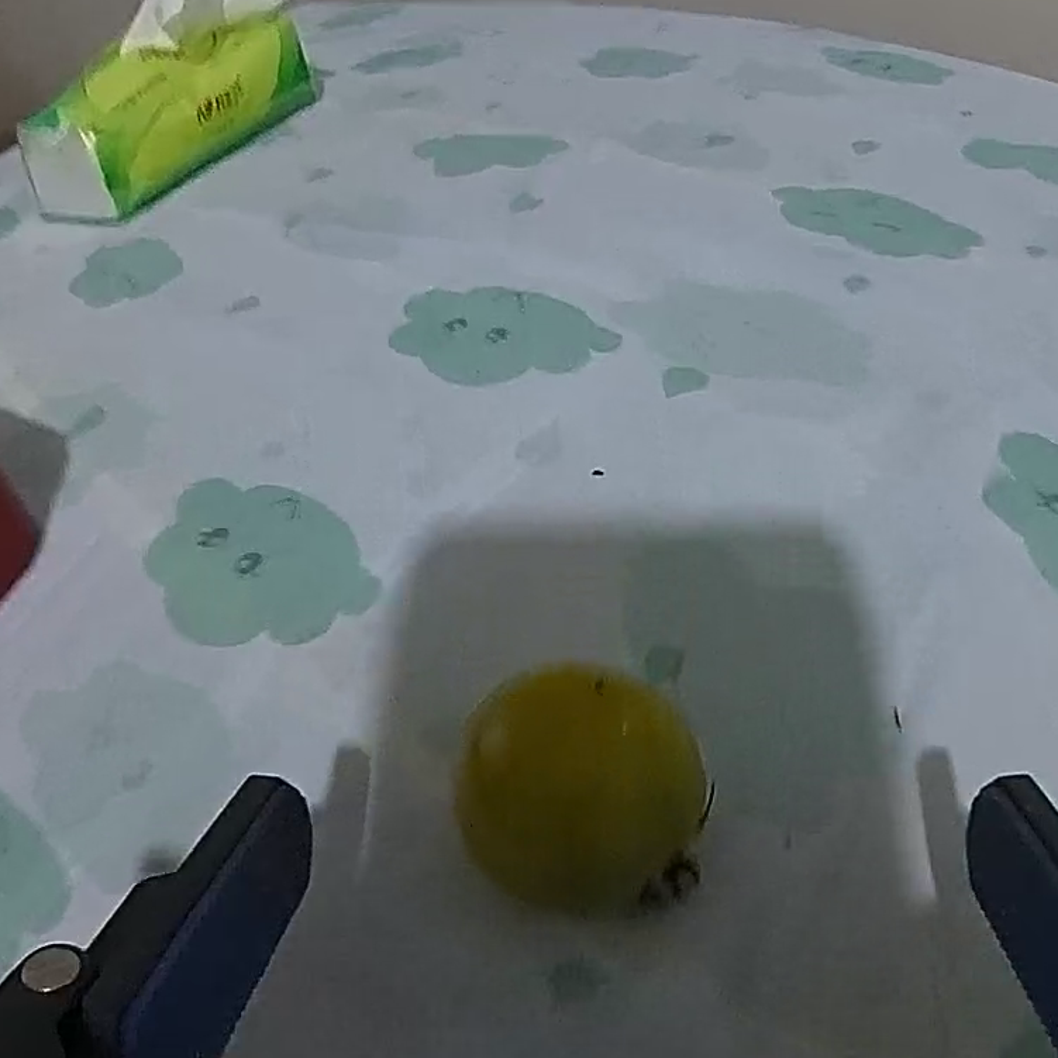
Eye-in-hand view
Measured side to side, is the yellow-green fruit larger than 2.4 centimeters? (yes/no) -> Yes.
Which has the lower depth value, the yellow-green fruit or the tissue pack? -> The yellow-green fruit is nearer.
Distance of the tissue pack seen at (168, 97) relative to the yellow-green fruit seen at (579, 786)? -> About 37.4 centimeters apart.
